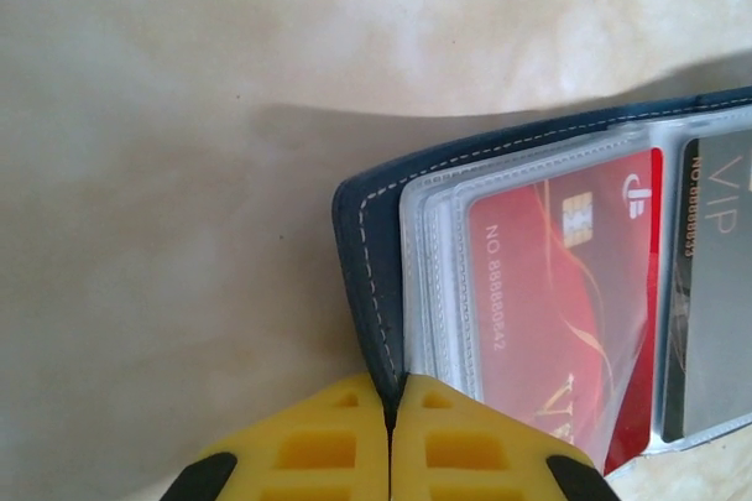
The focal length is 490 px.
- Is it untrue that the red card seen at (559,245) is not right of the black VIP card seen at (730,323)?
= no
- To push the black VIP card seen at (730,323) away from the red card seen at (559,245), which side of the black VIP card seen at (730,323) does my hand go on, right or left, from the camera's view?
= left
